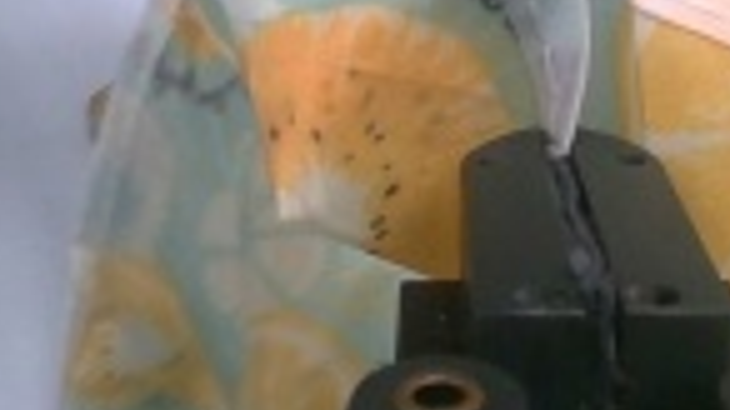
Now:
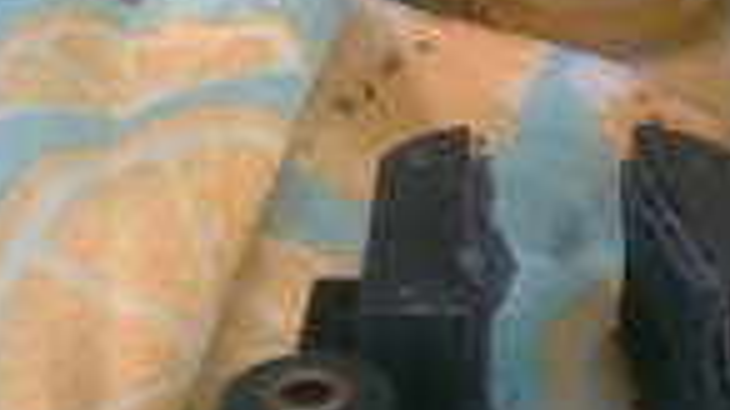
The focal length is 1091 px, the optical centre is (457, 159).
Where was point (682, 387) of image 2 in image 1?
on the gripper
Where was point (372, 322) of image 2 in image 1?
on the gripper
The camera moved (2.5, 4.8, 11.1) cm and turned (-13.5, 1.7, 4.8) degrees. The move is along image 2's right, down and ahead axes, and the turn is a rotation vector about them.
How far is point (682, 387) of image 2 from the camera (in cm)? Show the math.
In image 1: it moves with the camera, so can't triangulate
Estimated depth ~ 8.2 cm
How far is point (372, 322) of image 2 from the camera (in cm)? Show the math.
In image 1: it moves with the camera, so can't triangulate
Estimated depth ~ 7.6 cm
